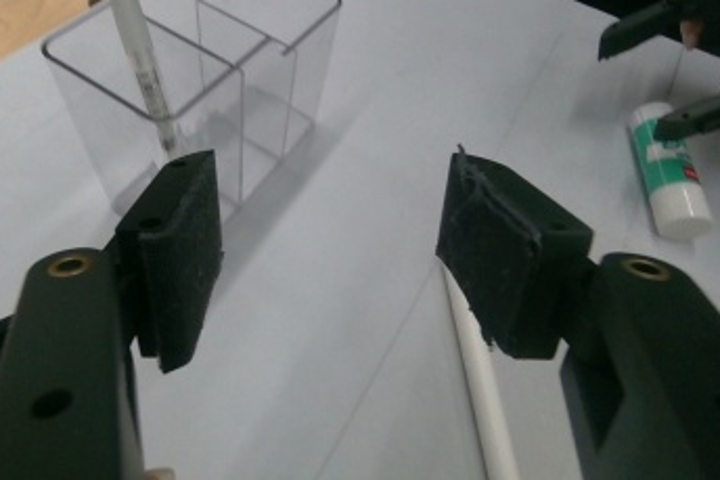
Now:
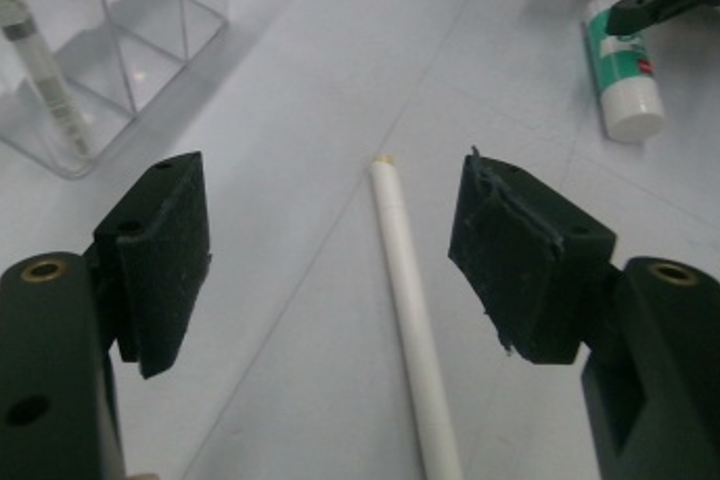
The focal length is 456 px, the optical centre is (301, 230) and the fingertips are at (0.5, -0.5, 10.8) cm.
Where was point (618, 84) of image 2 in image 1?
[665, 188]
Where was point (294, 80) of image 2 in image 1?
[372, 176]
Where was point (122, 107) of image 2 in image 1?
[229, 197]
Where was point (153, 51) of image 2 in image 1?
[255, 148]
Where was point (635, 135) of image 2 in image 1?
[684, 234]
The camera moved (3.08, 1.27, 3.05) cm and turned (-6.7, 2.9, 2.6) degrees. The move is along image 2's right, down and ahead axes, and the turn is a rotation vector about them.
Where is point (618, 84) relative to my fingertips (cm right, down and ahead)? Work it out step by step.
In image 1: (665, 188)
Lens distortion: small
Corrected for the turn = (665, 188) rotated by (6.7, -2.9, -2.6) degrees = (632, 120)
Parallax in y = 120 - 84 = 36 px
Pixels from centre = 120 - 230 = -110 px
Depth = (focal length × move down - pixels from centre × move ahead) / parallax = (456 × 1.27 - (-110) × 3.05) / 36 = (579.12 - (-335.5)) / 36 = 914.62 / 36 = 25.4 cm
Right of the camera ≈ 17.9 cm
Down from the camera ≈ -8.2 cm
Offset = (right, down, depth) - fingertips = (17.9, -8.2, 25.4) - (0.5, -0.5, 10.8) = (17.4, -7.7, 14.6) cm
Between the fingers? no
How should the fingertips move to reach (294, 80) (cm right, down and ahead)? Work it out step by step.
In image 1: (372, 176)
Lens distortion: small
Corrected for the turn = (372, 176) rotated by (6.7, -2.9, -2.6) degrees = (346, 119)
Parallax in x = 346 - 294 = 52 px
Pixels from centre = 346 - 301 = 45 px
Depth = (focal length × move right - pixels from centre × move ahead) / parallax = (456 × 3.08 - 45 × 3.05) / 52 = (1404.48 - 137.25) / 52 = 1267.23 / 52 = 24.4 cm
Right of the camera = (x - centre x) × depth / focal length = (294 - 301) × 24.4 / 456 = -0.4 cm
Down from the camera = (y - centre y) × depth / focal length = (80 - 230) × 24.4 / 456 = -8.0 cm
Offset = (right, down, depth) - fingertips = (-0.4, -8.0, 24.4) - (0.5, -0.5, 10.8) = (-0.9, -7.5, 13.6) cm
Between the fingers? no
